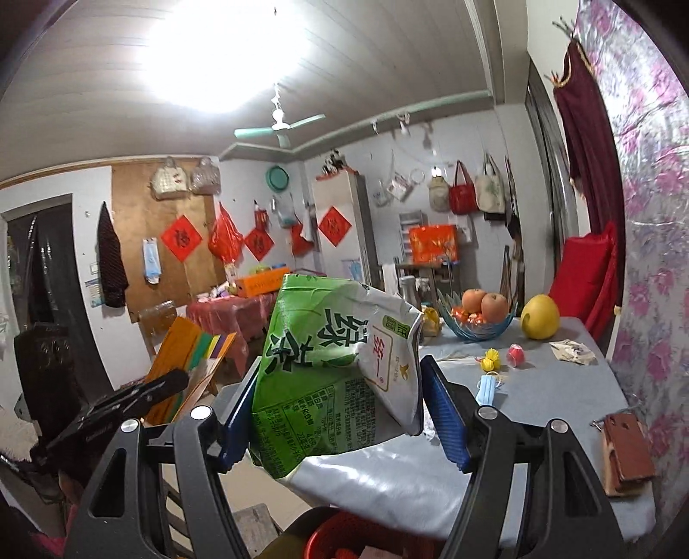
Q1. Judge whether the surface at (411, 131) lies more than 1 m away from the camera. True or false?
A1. true

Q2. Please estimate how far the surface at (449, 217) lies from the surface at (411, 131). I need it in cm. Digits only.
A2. 103

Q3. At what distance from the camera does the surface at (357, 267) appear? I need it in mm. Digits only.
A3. 2831

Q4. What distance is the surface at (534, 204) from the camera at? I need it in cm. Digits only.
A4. 184

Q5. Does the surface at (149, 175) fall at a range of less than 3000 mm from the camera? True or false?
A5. true

